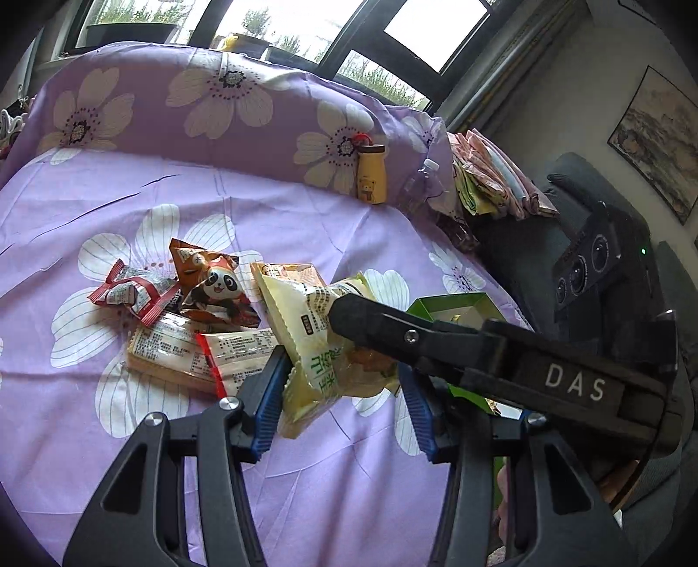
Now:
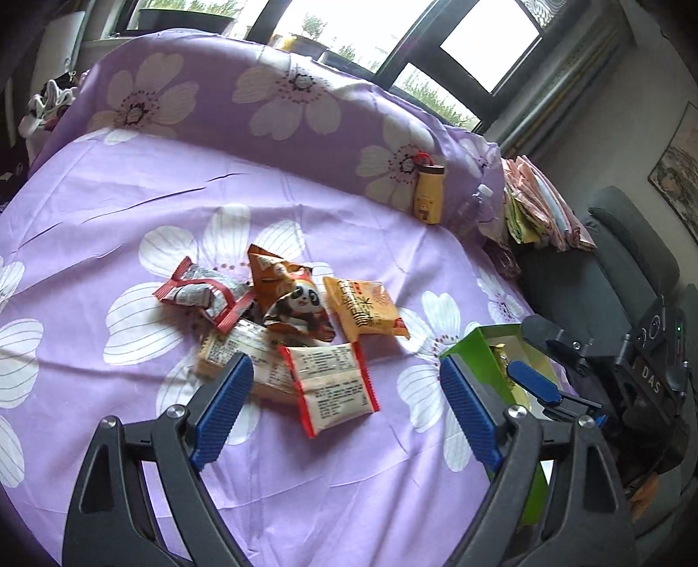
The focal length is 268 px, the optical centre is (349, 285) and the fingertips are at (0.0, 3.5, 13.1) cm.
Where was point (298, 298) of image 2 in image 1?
[213, 285]
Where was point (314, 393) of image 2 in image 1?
[232, 379]
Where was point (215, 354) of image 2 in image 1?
[141, 348]
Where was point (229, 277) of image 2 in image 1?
[155, 274]
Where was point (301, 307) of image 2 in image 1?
[217, 293]
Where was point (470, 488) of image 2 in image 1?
[435, 472]
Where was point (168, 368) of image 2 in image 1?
[103, 366]
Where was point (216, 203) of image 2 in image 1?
[148, 206]
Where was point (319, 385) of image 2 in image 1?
[238, 370]
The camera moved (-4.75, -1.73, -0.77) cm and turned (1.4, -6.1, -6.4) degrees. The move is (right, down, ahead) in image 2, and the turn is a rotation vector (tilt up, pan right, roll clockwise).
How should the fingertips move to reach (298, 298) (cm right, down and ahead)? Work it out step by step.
Same point in image 1: (213, 285)
Lens distortion: too large to triangulate
Estimated depth ~ 21.9 cm
Right of the camera = (x - centre x) * depth / focal length = (298 - 349) * 21.9 / 268 = -4.2 cm
Down from the camera = (y - centre y) * depth / focal length = (298 - 285) * 21.9 / 268 = 1.1 cm
Offset = (right, down, depth) - fingertips = (-4.2, 1.1, 21.9) - (0.0, 3.5, 13.1) = (-4.2, -2.4, 8.8) cm
Would closing now pinch that exact spot? no
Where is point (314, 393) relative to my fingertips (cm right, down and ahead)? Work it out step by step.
Same point in image 1: (232, 379)
Lens distortion: too large to triangulate
Estimated depth ~ 18.7 cm
Right of the camera ~ -2.6 cm
Down from the camera ~ 8.1 cm
Offset = (right, down, depth) - fingertips = (-2.6, 8.1, 18.7) - (0.0, 3.5, 13.1) = (-2.6, 4.6, 5.6) cm
Would closing now pinch that exact spot? no
